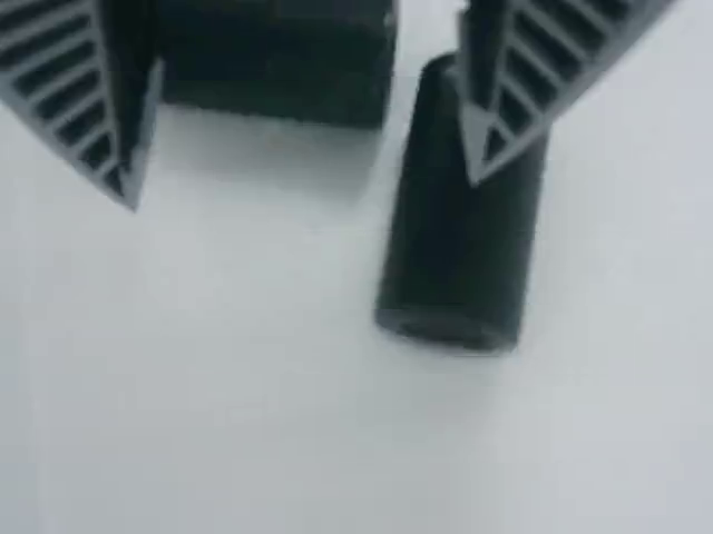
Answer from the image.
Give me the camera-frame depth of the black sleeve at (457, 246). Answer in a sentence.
Its depth is about 4.3 inches.
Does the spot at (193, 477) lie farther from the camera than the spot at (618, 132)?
Yes.
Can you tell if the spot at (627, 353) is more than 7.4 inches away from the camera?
No.
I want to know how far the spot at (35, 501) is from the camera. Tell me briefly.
About 7.4 inches from the camera.
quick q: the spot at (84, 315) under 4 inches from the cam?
No.
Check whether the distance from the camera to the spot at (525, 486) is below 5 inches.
No.
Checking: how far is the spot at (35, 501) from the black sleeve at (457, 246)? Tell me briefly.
7.3 inches
